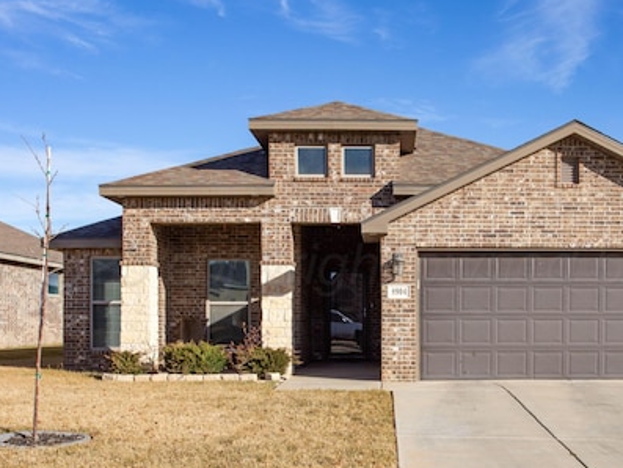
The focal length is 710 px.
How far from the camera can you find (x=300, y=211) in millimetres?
15618

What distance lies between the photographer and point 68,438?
8950 millimetres

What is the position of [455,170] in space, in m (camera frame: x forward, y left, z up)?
(16.60, -3.41, 1.50)

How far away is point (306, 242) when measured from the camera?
698 inches

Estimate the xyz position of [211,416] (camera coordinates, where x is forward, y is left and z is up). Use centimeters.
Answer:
(1031, 143, -263)

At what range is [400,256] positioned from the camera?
13.4 m

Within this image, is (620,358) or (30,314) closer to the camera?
(620,358)

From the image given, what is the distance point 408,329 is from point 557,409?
11.9ft

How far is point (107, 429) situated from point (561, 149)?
9.37m

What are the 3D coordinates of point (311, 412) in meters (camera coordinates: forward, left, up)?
(10.41, 0.00, -2.62)

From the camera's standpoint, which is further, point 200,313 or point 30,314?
point 30,314

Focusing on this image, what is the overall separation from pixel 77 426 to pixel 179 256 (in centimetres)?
781

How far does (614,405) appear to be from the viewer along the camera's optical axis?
34.7ft

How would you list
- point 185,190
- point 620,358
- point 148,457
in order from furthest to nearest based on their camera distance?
1. point 185,190
2. point 620,358
3. point 148,457

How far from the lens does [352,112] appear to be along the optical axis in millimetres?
16098

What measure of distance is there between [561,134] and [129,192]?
891cm

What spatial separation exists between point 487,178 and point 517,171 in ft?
1.94

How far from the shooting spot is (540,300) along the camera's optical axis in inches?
528

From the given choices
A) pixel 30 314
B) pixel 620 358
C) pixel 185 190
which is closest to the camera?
pixel 620 358

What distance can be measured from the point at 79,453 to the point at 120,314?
9165mm

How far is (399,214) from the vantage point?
13504 mm

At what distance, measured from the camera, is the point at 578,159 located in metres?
13.3
